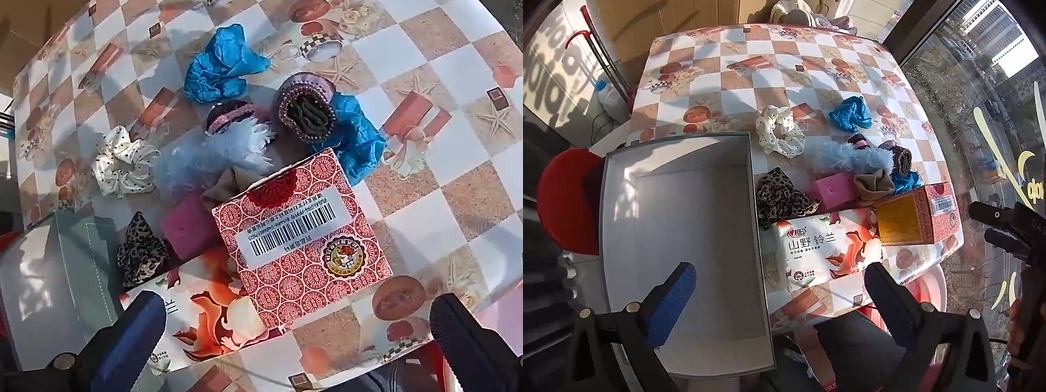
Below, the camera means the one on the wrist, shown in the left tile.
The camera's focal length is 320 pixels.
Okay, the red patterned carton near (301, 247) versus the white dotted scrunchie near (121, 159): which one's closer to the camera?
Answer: Going with the red patterned carton.
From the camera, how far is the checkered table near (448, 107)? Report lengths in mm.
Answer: I'd estimate 308 millimeters.
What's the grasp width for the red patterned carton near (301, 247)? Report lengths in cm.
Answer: Approximately 7.5 centimeters.
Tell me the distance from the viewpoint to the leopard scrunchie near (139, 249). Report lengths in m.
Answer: The camera is 0.322 meters from the leopard scrunchie near (139, 249).
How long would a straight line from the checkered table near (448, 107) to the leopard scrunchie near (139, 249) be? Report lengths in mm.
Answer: It's about 374 millimeters.
